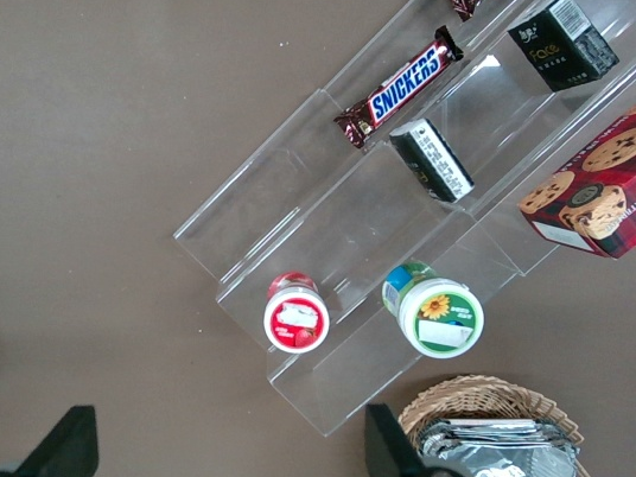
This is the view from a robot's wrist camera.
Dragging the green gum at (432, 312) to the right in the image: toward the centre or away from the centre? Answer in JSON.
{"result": "away from the centre"}
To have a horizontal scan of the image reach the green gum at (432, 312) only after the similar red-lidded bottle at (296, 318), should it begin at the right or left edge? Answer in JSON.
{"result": "left"}
